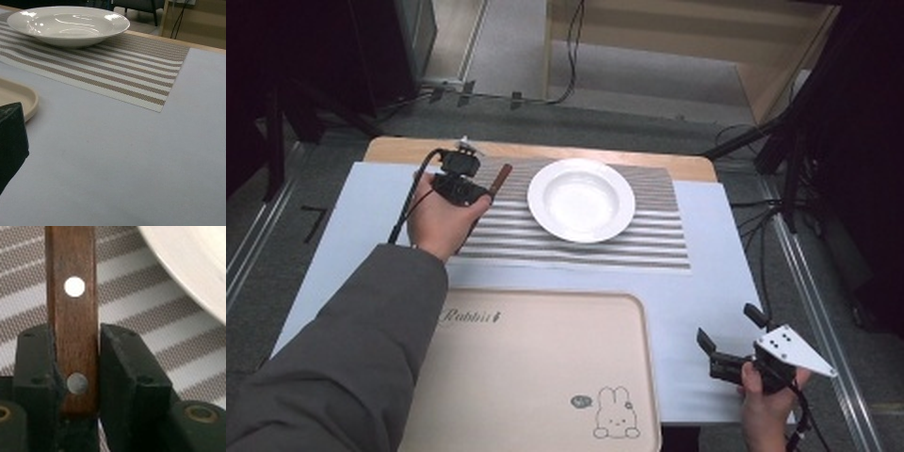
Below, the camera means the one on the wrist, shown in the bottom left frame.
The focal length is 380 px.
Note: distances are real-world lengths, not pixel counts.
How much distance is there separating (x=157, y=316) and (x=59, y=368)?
0.118 metres

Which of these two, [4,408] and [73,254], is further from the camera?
[73,254]

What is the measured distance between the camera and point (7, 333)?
17.9 centimetres

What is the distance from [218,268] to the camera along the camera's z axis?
21.6 cm

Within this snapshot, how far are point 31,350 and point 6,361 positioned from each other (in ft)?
0.307

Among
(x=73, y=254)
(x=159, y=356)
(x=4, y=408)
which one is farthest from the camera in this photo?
(x=159, y=356)

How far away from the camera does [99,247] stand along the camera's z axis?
0.691ft

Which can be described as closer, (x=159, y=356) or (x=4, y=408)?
(x=4, y=408)

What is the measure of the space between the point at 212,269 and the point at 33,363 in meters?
0.134

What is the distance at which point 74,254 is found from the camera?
0.094 metres

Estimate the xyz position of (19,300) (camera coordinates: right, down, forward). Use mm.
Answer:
(-48, -19, 187)

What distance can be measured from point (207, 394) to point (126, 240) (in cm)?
9.4

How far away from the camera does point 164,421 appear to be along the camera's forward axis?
0.250 ft

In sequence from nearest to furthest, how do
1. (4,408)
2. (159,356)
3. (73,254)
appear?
(4,408), (73,254), (159,356)

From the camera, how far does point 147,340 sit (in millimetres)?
201

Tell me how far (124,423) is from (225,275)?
158 mm

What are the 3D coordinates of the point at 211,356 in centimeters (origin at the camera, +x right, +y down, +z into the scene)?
(5.0, 0.9, 21.0)

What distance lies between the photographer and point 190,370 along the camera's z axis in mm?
204

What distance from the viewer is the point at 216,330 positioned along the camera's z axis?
21.6 cm

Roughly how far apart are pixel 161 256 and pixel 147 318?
0.127 ft

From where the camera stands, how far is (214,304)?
0.586 ft

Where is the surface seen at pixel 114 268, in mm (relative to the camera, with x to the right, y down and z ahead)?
(0, -38, 209)
